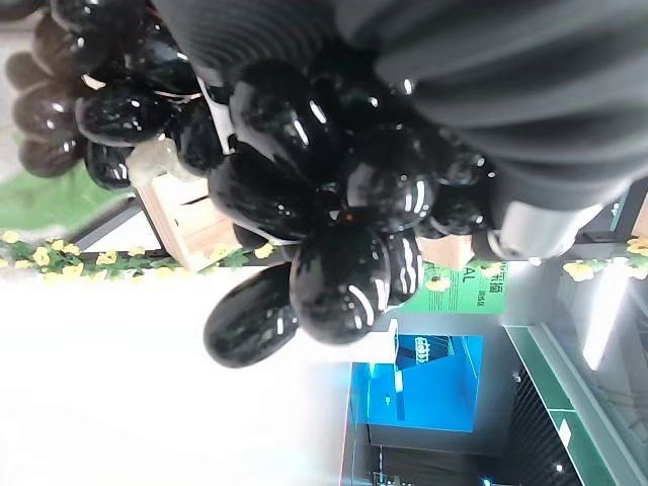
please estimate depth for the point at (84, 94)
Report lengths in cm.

Approximately 11.7 cm.

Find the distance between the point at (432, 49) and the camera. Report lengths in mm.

I'd estimate 50 mm.

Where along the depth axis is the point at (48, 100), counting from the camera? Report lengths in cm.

The depth is 11.6 cm.

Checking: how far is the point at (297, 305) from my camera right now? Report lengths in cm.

7.4 cm.

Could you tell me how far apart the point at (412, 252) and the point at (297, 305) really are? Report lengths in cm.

They're about 3.6 cm apart.

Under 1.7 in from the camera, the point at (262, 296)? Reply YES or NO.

NO.

